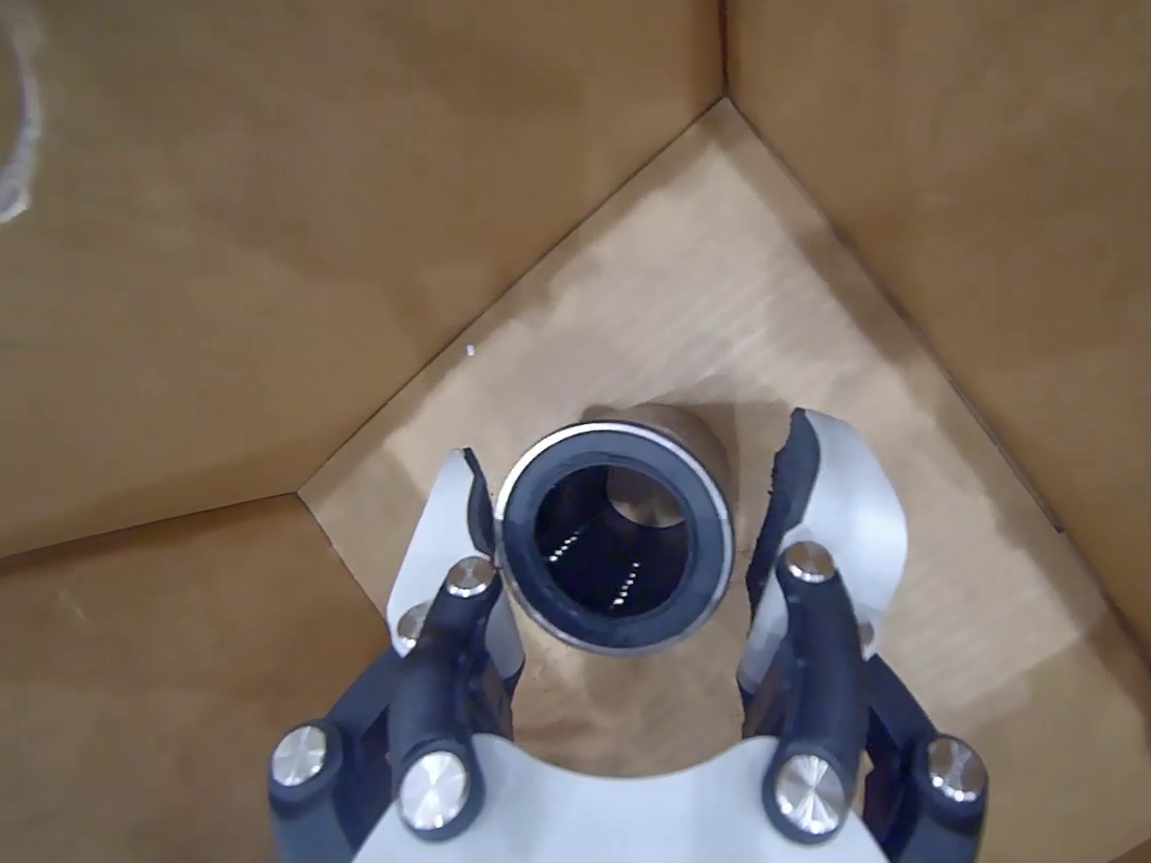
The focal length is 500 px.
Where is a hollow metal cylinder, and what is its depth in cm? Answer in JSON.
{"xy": [613, 520], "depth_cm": 15.8}
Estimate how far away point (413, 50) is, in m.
0.075
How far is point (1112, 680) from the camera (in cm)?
14.5
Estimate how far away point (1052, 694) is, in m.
0.150
